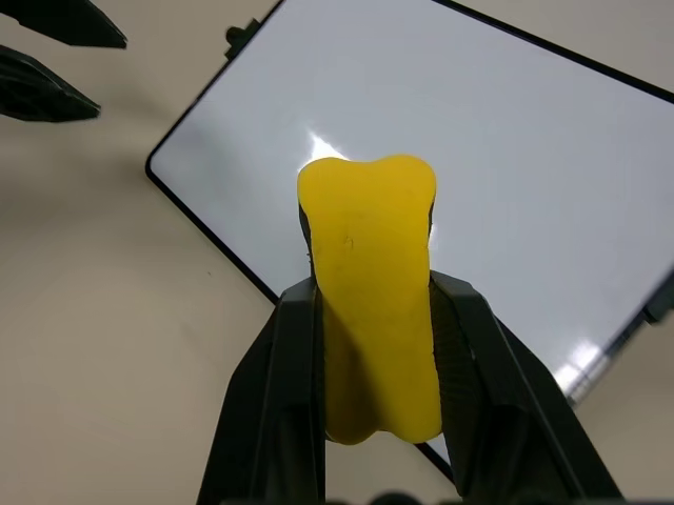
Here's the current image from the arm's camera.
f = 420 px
**Question:** I need to know which is nearer the camera, pixel (x=602, y=326) or pixel (x=204, y=110).
(1) pixel (x=204, y=110) (2) pixel (x=602, y=326)
**Answer:** (2) pixel (x=602, y=326)

**Question:** Roughly how far is pixel (x=360, y=321) from pixel (x=396, y=120) in the actual scene?
(1) 32.0 centimeters (2) 61.0 centimeters (3) 8.8 centimeters (4) 16.8 centimeters
**Answer:** (4) 16.8 centimeters

**Question:** Could you work out the distance between pixel (x=258, y=204) and pixel (x=400, y=44)?
(1) 12.4 centimeters (2) 5.7 centimeters (3) 27.2 centimeters
**Answer:** (1) 12.4 centimeters

**Question:** Is pixel (x=360, y=321) nearer to the point the photo was taken from than pixel (x=258, y=204)?
(1) No (2) Yes
**Answer:** (2) Yes

**Question:** How far off is pixel (x=396, y=120) from whoever took this picture?
(1) 12.2 centimeters (2) 22.9 centimeters (3) 42.9 centimeters (4) 80.3 centimeters
**Answer:** (2) 22.9 centimeters

**Question:** How far away from the viewer does pixel (x=419, y=102) sit?
(1) 22.8 centimeters (2) 8.0 centimeters (3) 13.5 centimeters (4) 38.5 centimeters
**Answer:** (1) 22.8 centimeters

**Question:** I want to know how far pixel (x=400, y=44) is from the camera.
(1) 36.5 centimeters (2) 24.0 centimeters
**Answer:** (2) 24.0 centimeters

**Question:** How far is pixel (x=204, y=110) located from pixel (x=602, y=326)?
(1) 25.1 centimeters (2) 6.6 centimeters (3) 10.3 centimeters (4) 16.0 centimeters
**Answer:** (1) 25.1 centimeters

